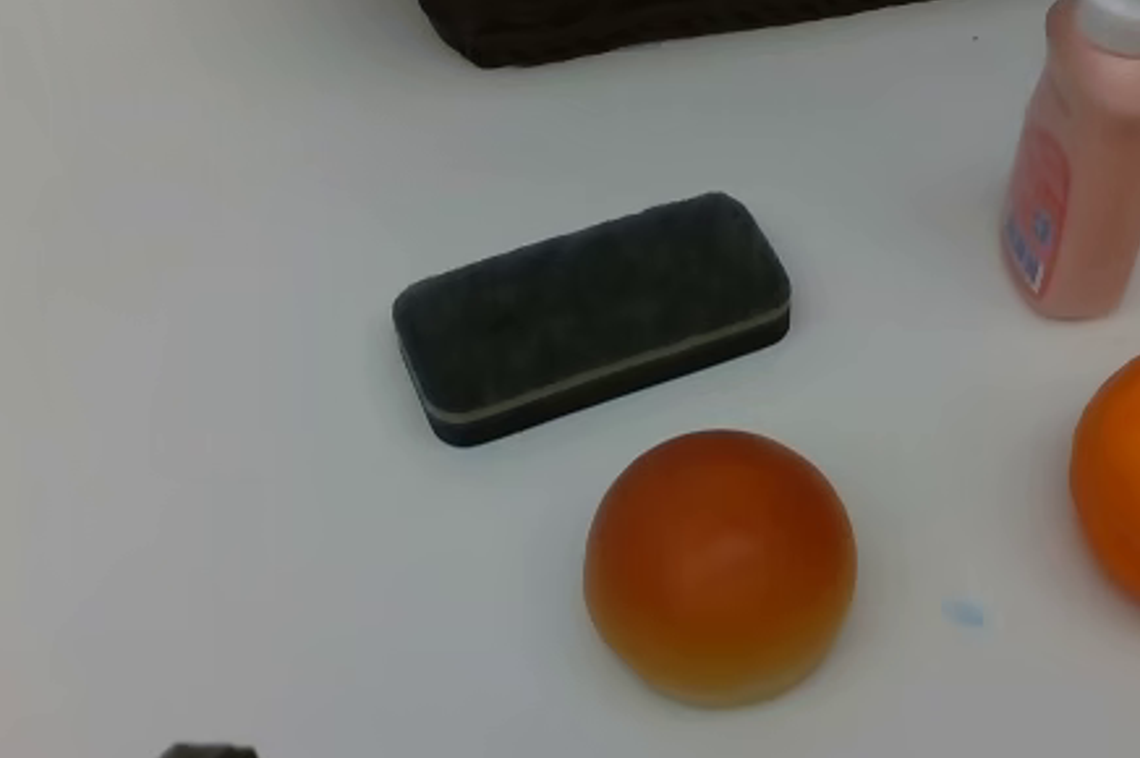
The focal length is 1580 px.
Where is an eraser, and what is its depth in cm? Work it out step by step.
Location: (592, 314)
Opposite edges: (411, 376), (776, 254)
Span in the image = √((776 − 411)² + (376 − 254)²) = 385 px
Actual span ≈ 10.4 cm
Depth = focal length × actual span / span in the image = 1580 × 10.4 / 385 = 42.7 cm
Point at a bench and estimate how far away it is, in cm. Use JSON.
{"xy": [118, 158], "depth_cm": 47.9}
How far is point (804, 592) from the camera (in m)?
0.34
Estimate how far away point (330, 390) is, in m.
0.42
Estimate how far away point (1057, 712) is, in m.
0.37
